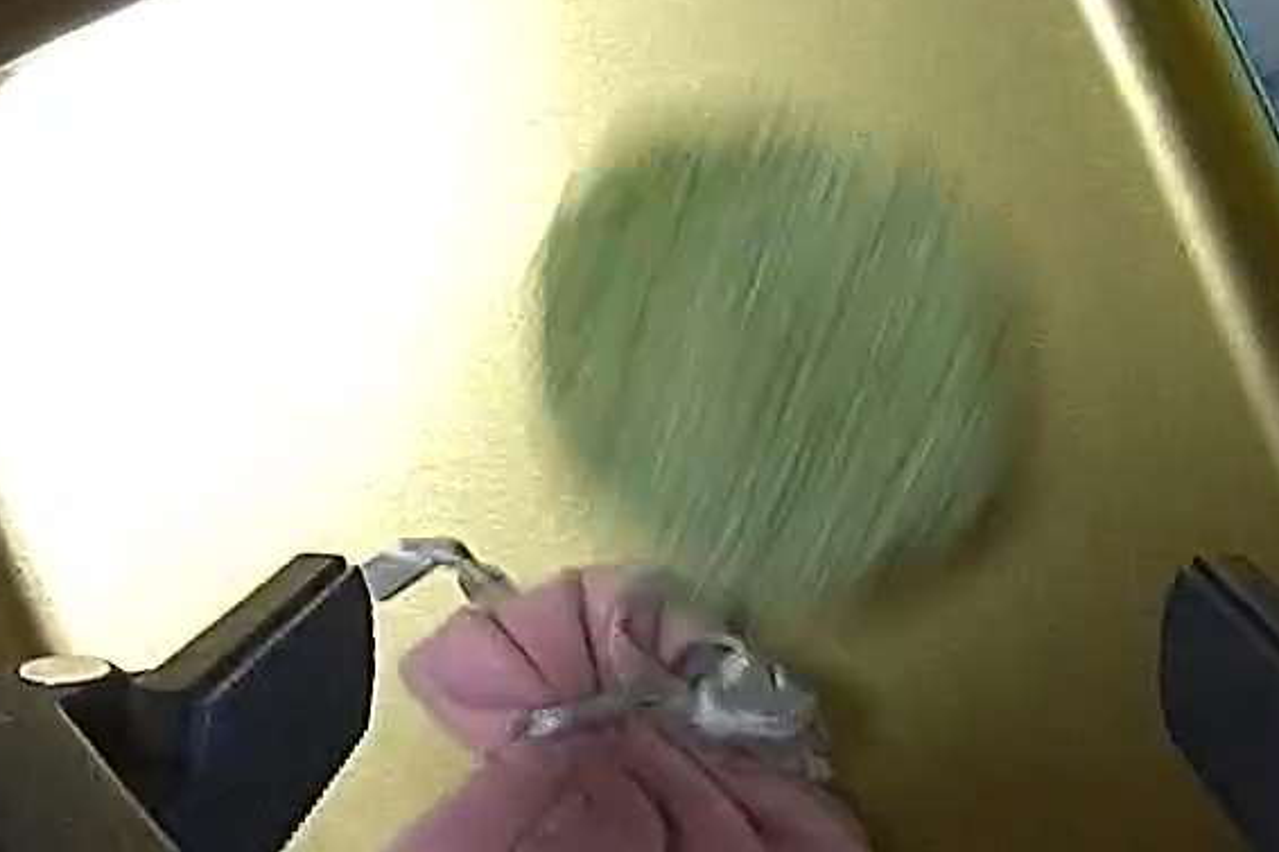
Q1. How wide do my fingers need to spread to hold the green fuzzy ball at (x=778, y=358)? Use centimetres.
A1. 7.0 cm

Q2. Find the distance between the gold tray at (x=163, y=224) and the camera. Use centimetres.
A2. 24.0 cm

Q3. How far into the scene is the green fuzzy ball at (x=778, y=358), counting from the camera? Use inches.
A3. 9.7 in

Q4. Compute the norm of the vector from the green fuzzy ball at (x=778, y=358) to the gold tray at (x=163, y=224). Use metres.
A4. 0.094 m

